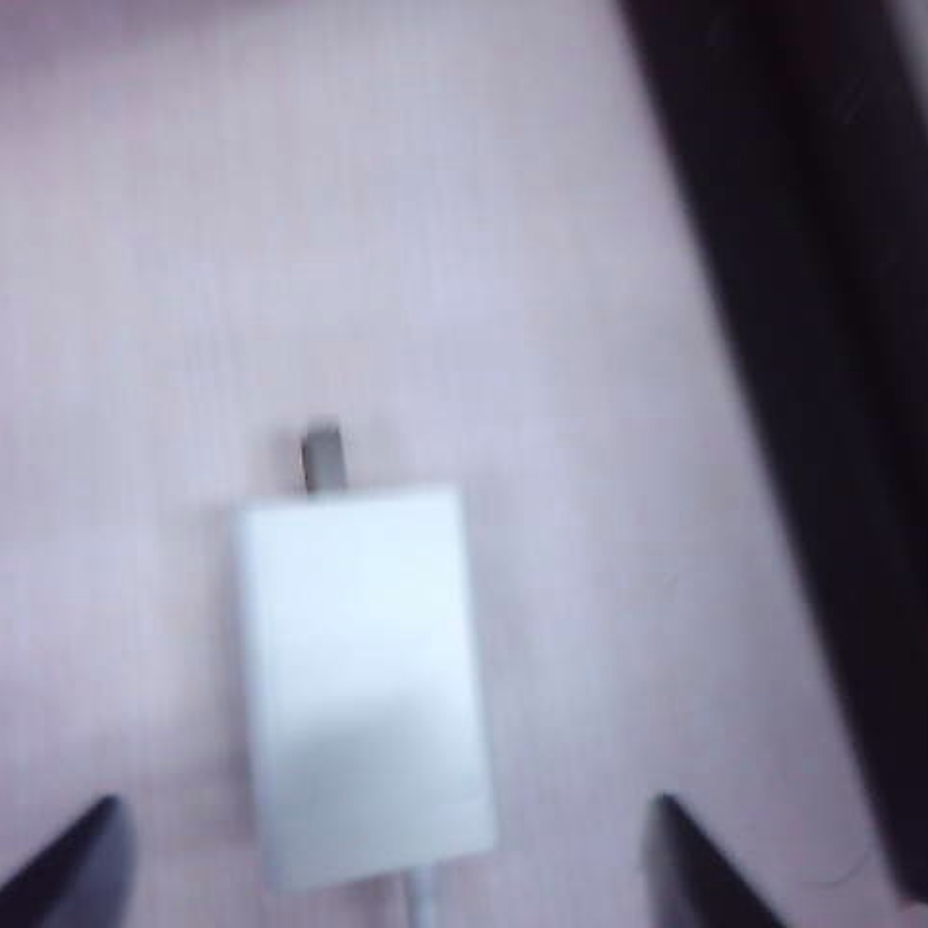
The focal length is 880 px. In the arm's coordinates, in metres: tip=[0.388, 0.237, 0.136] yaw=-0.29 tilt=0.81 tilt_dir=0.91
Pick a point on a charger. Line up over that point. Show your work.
Charger: pixel (362, 677)
Spot straight below the gripper: (297, 738)
Offset right in the picture ~ 0.010 m
Offset up in the picture ~ 0.010 m
Picture right, in the arm's axes = (cos(yaw), sin(yaw)) = (cos(-0.29), sin(-0.29)) = (0.958, -0.286)
Picture up, in the arm's axes = (-sin(yaw), cos(yaw)) = (0.286, 0.958)
Move = offset right * picture right + offset up * picture up = 0.010 * (0.958, -0.286) + 0.010 * (0.286, 0.958) = (0.012, 0.007) m
Target = tip + move = (0.388, 0.237) + (0.012, 0.007) = (0.400, 0.244) m
Distance to move = sqrt(0.012**2 + 0.007**2) = 0.014 m
Already lined up (within 0.02 m)? 0.014 < 0.02, so yes
